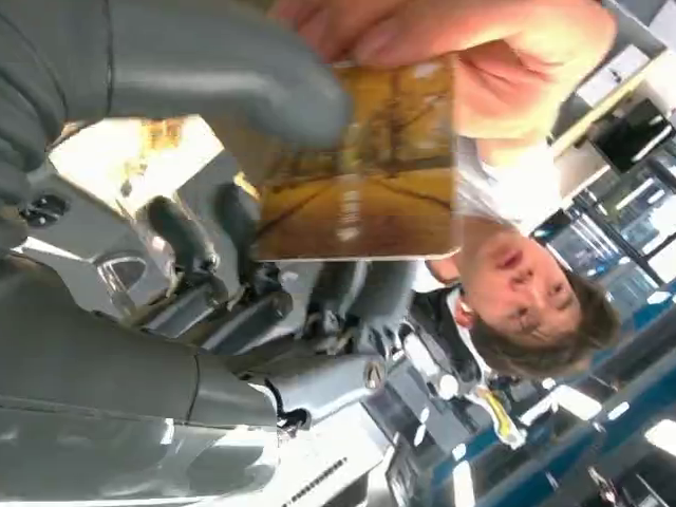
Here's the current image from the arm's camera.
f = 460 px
In camera coordinates, point [443, 419] has a depth of 5.2 m.
Of point [663, 230] and point [130, 207], the one nearer the lens is point [130, 207].
Point [641, 79] has a depth from the camera of 2.5 m.
The camera's distance to point [674, 163] comes out to 4.6 m.
The depth of point [579, 158] is 2.8 m.
In the real scene, point [579, 158] and point [663, 230] are separated by 2.6 m, point to point.
